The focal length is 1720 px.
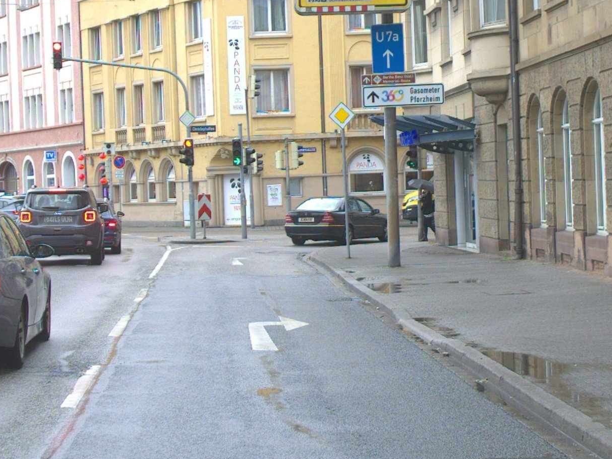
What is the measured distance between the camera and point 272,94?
72232 mm

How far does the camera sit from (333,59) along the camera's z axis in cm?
7200

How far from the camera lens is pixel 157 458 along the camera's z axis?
395 inches

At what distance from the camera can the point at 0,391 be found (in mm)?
13221

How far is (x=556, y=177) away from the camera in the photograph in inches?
1214

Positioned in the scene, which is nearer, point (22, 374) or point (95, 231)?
point (22, 374)

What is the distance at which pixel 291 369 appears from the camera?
14.9 metres

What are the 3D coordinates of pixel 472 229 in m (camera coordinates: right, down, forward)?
(4.00, 0.00, 41.49)

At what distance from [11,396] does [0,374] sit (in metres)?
1.67

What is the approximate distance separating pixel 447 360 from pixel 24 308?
3.92m

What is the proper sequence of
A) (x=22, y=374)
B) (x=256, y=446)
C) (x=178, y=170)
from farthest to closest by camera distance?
(x=178, y=170)
(x=22, y=374)
(x=256, y=446)

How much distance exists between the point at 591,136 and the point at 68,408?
52.9 ft

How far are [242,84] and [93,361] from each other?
187 ft

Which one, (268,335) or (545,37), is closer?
(268,335)

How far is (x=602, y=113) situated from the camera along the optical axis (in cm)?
2639

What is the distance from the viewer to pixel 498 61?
108ft

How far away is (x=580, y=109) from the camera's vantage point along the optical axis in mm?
28612

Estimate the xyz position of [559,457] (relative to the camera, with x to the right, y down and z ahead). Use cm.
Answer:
(149, 133, 1018)

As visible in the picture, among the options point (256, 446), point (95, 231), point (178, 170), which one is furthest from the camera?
point (178, 170)

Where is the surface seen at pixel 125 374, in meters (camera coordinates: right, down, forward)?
(-1.48, 1.18, 14.17)

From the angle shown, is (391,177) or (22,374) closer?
(22,374)

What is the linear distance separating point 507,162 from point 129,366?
21.1 meters

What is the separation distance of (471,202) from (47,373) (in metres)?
27.8
